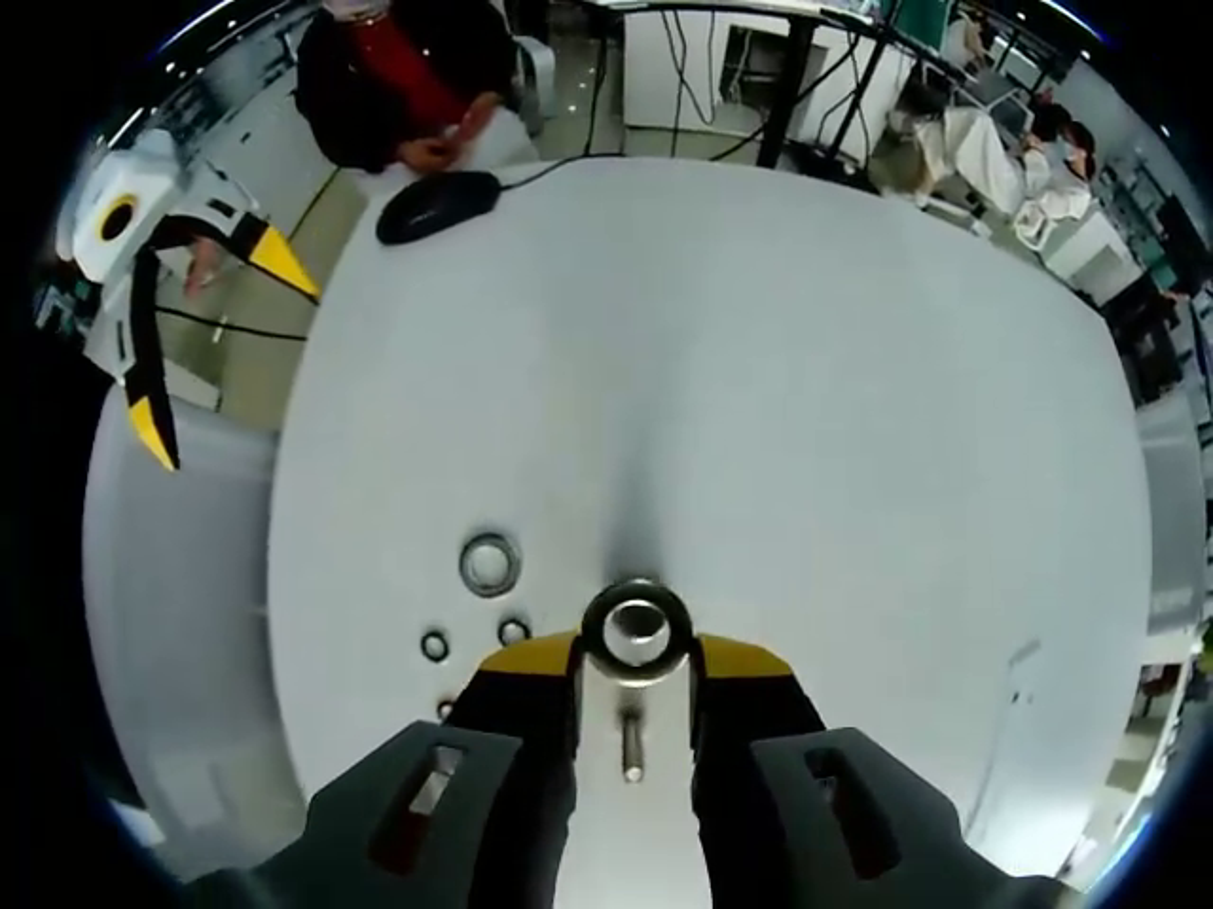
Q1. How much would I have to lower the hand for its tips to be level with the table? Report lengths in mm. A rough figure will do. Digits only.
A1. 72

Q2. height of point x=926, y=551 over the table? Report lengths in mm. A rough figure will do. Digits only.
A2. 0

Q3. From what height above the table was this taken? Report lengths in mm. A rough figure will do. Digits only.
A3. 208

